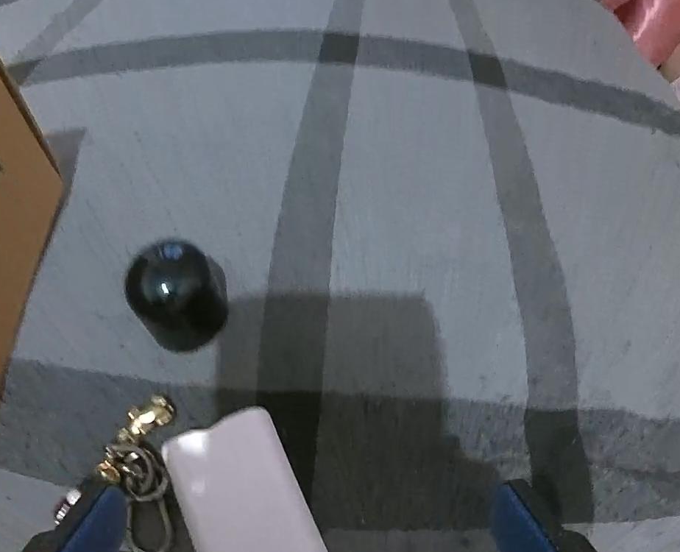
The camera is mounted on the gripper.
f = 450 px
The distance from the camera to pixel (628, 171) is 27.0 cm.
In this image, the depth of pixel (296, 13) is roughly 35.8 cm.
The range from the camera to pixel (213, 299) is 17.9 cm.
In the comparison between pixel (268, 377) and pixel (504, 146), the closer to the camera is pixel (268, 377).
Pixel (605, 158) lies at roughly 27.5 cm from the camera.
